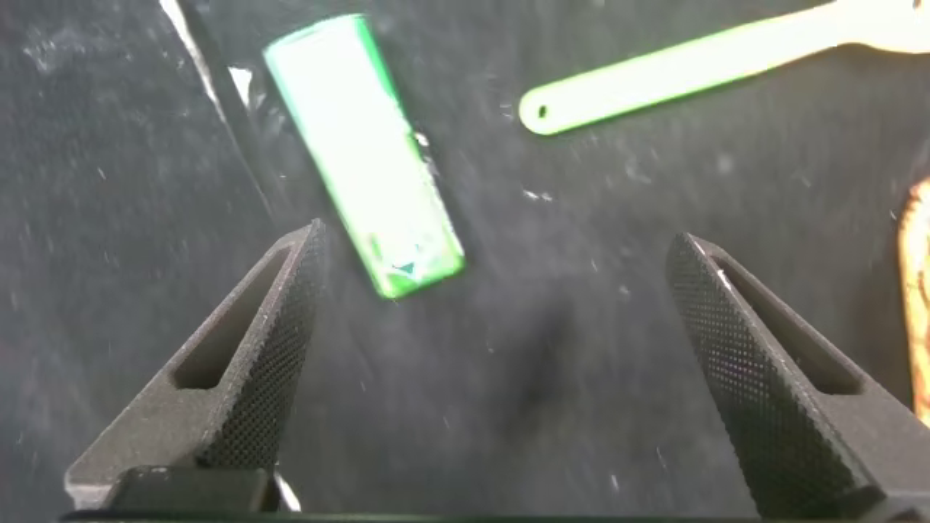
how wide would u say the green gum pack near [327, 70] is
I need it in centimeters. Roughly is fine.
3 centimeters
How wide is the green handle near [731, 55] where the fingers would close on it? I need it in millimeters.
16 millimeters
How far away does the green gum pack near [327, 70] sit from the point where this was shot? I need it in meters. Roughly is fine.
0.13 meters
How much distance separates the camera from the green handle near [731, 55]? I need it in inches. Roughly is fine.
6 inches
